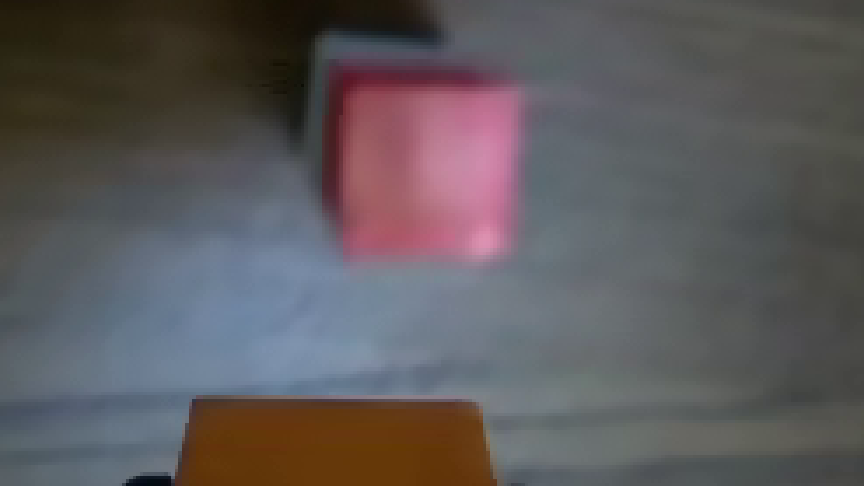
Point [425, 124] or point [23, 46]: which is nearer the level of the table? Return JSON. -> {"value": "point [23, 46]"}
